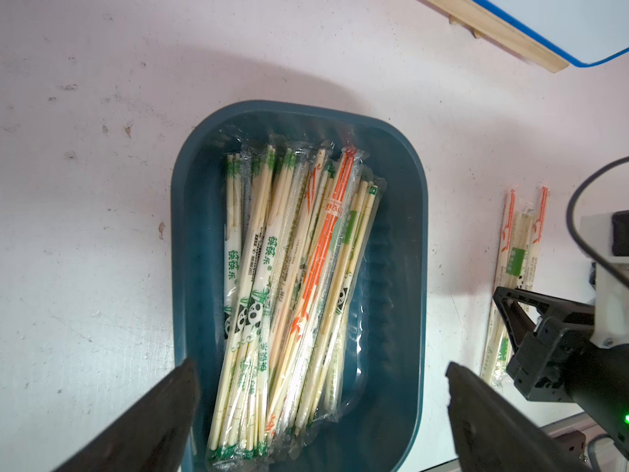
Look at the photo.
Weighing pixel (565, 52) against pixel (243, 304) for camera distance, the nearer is pixel (243, 304).
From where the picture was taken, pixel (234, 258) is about 7.6 in away.
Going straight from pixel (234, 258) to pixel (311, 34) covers 7.1 in.
